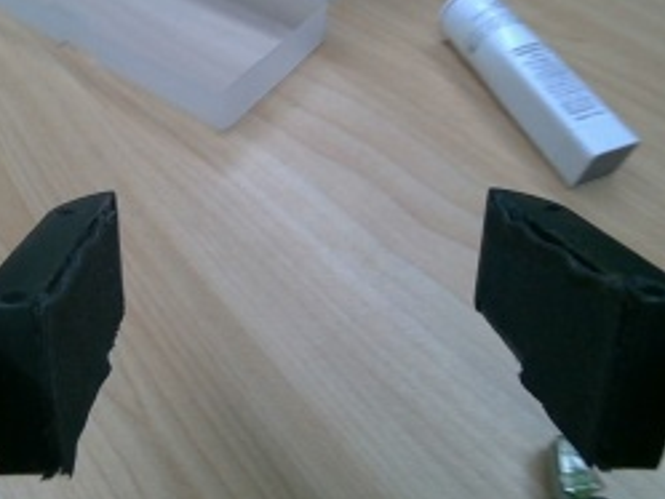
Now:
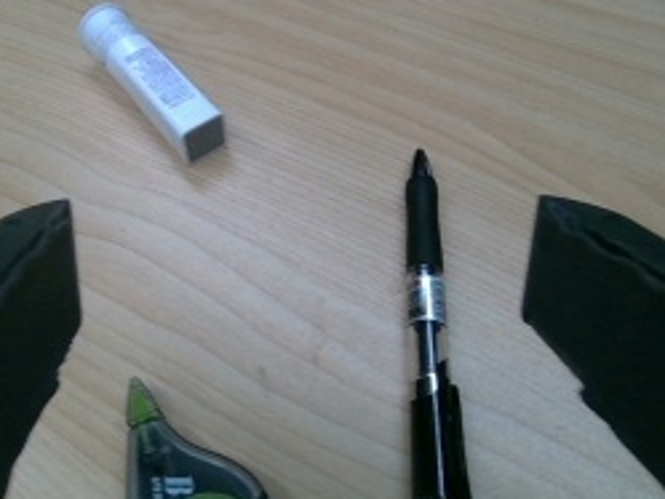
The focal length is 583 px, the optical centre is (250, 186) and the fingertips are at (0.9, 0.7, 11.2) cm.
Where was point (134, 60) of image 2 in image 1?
[524, 54]
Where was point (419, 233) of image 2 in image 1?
out of view
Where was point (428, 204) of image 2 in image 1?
out of view
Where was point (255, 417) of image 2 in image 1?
out of view
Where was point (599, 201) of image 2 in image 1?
out of view
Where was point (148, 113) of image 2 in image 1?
[524, 117]
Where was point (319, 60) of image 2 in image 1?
out of view
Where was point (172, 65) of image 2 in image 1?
[569, 70]
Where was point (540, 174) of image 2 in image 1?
out of view
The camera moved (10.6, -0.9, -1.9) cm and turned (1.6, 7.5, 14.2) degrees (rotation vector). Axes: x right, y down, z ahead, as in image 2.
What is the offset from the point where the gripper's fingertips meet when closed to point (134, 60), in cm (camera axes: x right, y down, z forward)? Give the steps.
Same point in image 1: (524, 54)
Lens distortion: small
Corrected for the turn = (524, 54) rotated by (-1.6, -7.5, -14.2) degrees = (399, 26)
Shift in x = 399 − 134 = 265 px
Pixels from centre = 399 − 250 = 149 px
Depth = (focal length × move right − pixels from centre × move ahead) ÷ shift = (583 × 10.6 − 149 × (-1.9)) ÷ 265 = (6179.8 − (-283.1)) ÷ 265 = 6462.9 ÷ 265 = 24.4 cm
Right of the camera = (x − centre x) × depth ÷ focal length = (134 − 250) × 24.4 ÷ 583 = -4.9 cm
Down from the camera = (y − centre y) × depth ÷ focal length = (60 − 186) × 24.4 ÷ 583 = -5.3 cm
From the fingertips = (right, down, depth) − fingertips = (-4.9, -5.3, 24.4) − (0.9, 0.7, 11.2) = (-5.8, -6.0, 13.2) cm
Is that point where the fingertips would close? no
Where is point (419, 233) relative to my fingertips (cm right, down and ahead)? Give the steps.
Same point in image 1: out of view, so can't triangulate
Depth by eye ≈ 19.8 cm
Right of the camera = (x − centre x) × depth ÷ focal length = (419 − 250) × 19.8 ÷ 583 = 5.7 cm
Down from the camera = (y − centre y) × depth ÷ focal length = (233 − 186) × 19.8 ÷ 583 = 1.6 cm
From the fingertips = (right, down, depth) − fingertips = (5.7, 1.6, 19.8) − (0.9, 0.7, 11.2) = (4.8, 0.9, 8.6) cm
Is that point where the fingertips would close? no
